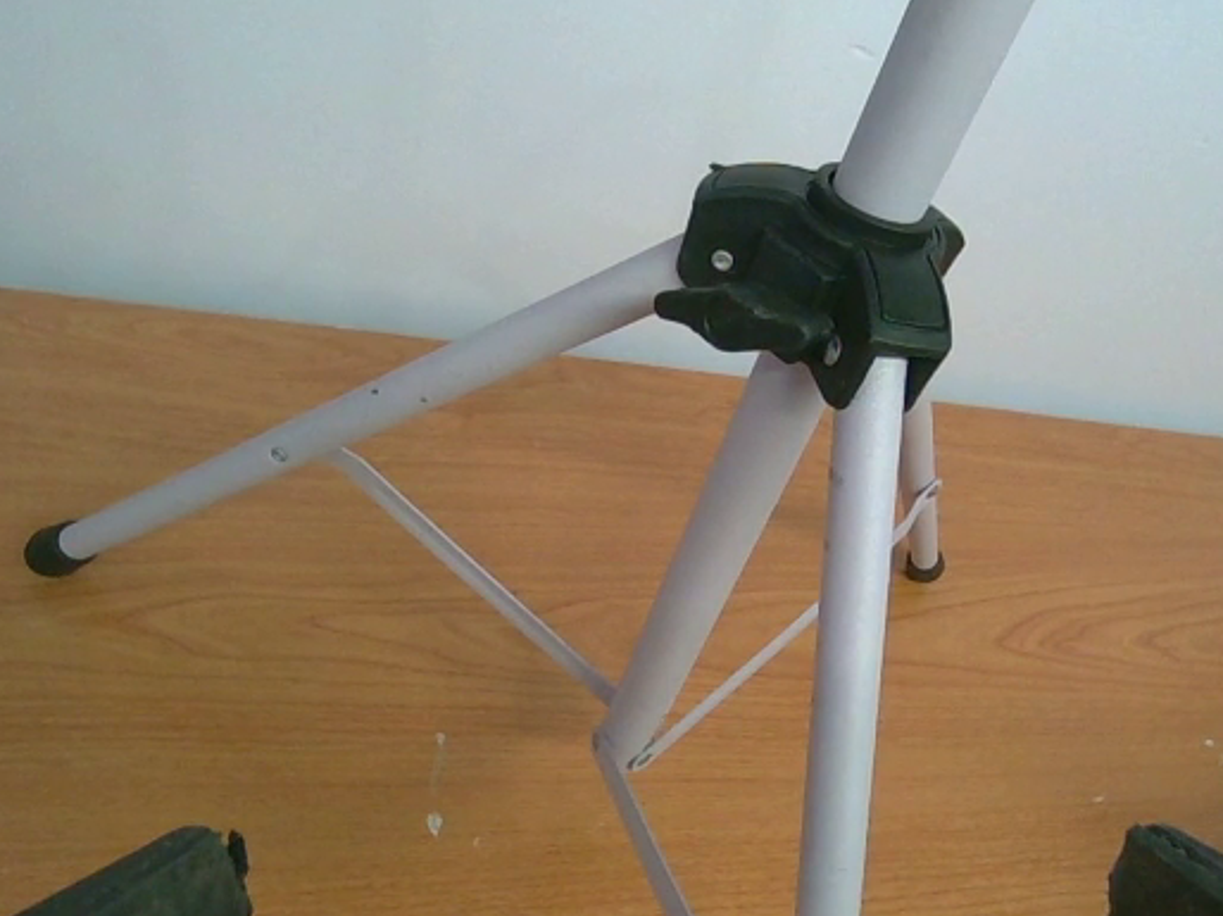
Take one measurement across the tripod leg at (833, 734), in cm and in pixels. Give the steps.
Actual span ~ 1.2 cm
Endpoints: (809, 733), (873, 738)
Apparent span = sqrt((873 - 809)**2 + (738 - 733)**2) = 64 px
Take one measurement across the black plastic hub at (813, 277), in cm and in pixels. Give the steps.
Actual span ~ 5.6 cm
Endpoints: (690, 224), (950, 336)
Apparent span = sqrt((950 - 690)**2 + (336 - 224)**2) = 283 px
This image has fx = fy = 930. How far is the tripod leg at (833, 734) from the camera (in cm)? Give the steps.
Depth = focal length * actual span / apparent span = 930 * 1.2 / 64 = 17.4 cm
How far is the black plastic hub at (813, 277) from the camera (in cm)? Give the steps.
Depth = focal length * actual span / apparent span = 930 * 5.6 / 283 = 18.4 cm
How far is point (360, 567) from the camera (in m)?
0.402
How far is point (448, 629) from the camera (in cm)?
39.3
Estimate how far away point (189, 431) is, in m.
0.425
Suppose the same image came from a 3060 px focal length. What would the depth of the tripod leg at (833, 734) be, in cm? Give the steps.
Depth = focal length * actual span / apparent span = 3060 * 1.2 / 64 = 57.4 cm
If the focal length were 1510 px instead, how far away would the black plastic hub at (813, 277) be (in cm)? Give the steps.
Depth = focal length * actual span / apparent span = 1510 * 5.6 / 283 = 29.9 cm
